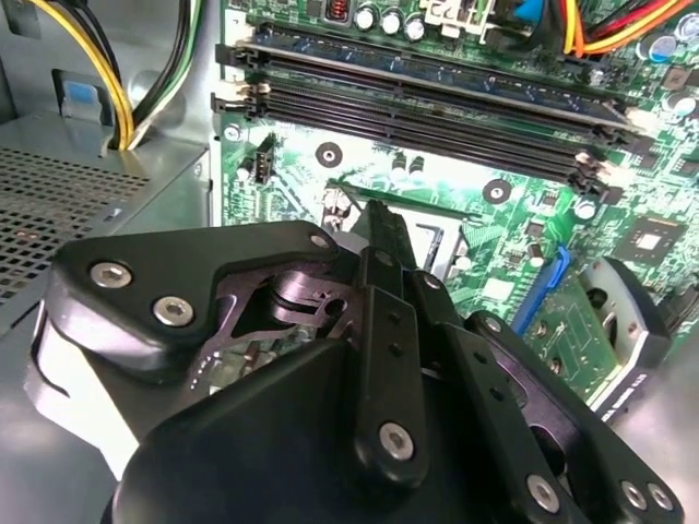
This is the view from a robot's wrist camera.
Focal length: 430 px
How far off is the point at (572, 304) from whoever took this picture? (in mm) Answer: Close to 177 mm.
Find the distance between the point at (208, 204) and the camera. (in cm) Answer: The depth is 22.1 cm.
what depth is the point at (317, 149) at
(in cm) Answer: I'd say 18.9 cm.
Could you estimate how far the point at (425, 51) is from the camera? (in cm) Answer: 16.1 cm, roughly.
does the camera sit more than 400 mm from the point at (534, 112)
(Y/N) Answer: N
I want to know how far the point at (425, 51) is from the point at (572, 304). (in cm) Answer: I'd say 11.7 cm.
